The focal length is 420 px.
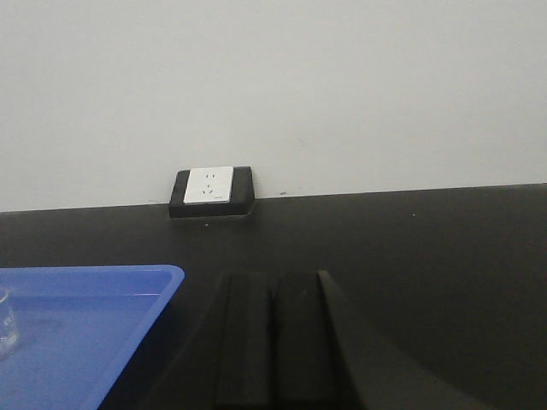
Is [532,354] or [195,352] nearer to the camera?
[195,352]

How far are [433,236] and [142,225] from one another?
0.491 meters

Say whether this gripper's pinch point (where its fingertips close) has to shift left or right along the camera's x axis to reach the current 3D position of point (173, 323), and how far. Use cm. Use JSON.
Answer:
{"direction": "left", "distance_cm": 10.8}

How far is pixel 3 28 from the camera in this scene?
81.8 centimetres

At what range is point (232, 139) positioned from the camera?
2.701ft

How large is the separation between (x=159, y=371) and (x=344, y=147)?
1.765 feet

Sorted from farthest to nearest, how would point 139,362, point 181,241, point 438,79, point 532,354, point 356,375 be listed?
point 438,79 > point 181,241 > point 139,362 > point 532,354 > point 356,375

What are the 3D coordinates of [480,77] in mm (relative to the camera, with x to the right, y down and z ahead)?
(359, -199, 739)

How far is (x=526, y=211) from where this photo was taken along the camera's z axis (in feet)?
2.119

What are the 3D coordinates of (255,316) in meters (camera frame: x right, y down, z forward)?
(-0.004, 0.028, 0.096)

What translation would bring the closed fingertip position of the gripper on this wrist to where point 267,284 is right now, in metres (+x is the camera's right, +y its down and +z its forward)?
(-0.002, -0.006, -0.010)

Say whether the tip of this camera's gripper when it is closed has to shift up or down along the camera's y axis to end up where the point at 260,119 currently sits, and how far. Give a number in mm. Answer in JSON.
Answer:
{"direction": "up", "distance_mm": 169}

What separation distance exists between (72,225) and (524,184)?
32.93 inches

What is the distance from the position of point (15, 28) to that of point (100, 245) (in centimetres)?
46.9

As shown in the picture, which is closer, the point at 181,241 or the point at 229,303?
the point at 229,303

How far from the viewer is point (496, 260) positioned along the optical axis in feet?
1.703

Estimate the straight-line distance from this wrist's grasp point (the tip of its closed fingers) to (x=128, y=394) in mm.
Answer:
310

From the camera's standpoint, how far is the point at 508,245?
551 millimetres

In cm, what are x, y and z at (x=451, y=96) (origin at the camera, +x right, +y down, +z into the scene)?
(31.5, -16.9, 75.4)

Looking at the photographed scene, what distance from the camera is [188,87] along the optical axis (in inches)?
31.70

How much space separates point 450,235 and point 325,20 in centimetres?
42.1

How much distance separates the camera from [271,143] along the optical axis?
81.7cm

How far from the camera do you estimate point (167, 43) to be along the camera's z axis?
787mm

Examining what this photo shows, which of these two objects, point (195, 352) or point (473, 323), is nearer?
point (195, 352)

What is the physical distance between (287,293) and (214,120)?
739 millimetres

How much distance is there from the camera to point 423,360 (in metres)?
0.371

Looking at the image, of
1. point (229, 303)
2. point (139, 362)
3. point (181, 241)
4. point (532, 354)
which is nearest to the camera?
point (229, 303)
